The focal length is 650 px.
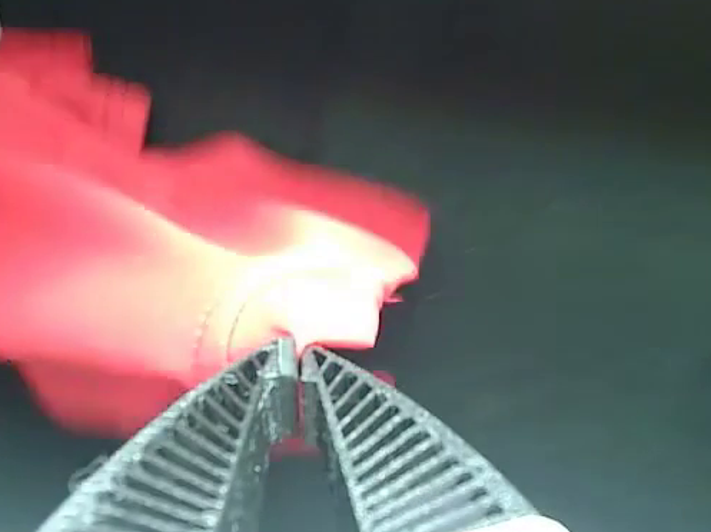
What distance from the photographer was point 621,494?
260mm

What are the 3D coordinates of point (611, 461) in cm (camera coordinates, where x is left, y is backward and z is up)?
(-10.4, -26.4, -7.9)

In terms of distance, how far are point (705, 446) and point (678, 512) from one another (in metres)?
0.027

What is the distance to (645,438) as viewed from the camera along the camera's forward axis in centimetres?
26.1

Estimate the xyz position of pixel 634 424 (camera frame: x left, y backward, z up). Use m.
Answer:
(-0.113, -0.264, -0.064)

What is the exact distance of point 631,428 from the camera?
0.264 metres

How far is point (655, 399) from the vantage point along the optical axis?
26.3 centimetres

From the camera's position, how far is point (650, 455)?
259 mm

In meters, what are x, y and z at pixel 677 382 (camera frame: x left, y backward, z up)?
(-0.129, -0.262, -0.047)

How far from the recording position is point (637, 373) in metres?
0.267

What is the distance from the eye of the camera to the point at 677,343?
0.265 m

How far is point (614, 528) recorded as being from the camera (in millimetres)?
257

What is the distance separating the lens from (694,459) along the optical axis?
25.4 cm
